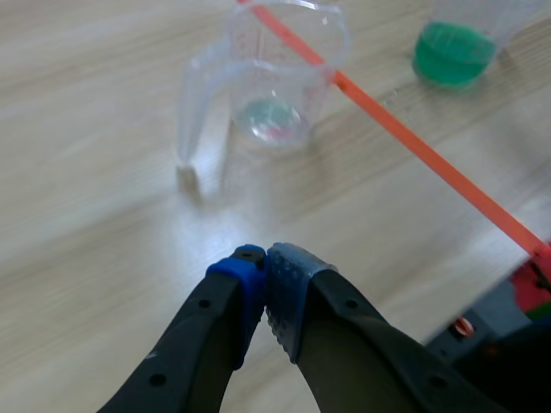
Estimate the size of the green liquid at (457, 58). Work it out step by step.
Actual size ~ 7.3 cm
Opposite edges: (419, 39), (483, 71)
Size in pixels = sqrt((483 - 419)**2 + (71 - 39)**2) = 72 px
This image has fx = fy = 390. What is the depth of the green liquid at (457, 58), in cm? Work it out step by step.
Depth = focal length * actual size / size in pixels = 390 * 7.3 / 72 = 39.5 cm
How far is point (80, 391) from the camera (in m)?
0.228
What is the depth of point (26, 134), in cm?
32.7
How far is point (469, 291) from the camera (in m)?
0.283
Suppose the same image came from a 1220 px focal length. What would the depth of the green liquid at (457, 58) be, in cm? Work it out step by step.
Depth = focal length * actual size / size in pixels = 1220 * 7.3 / 72 = 123.7 cm
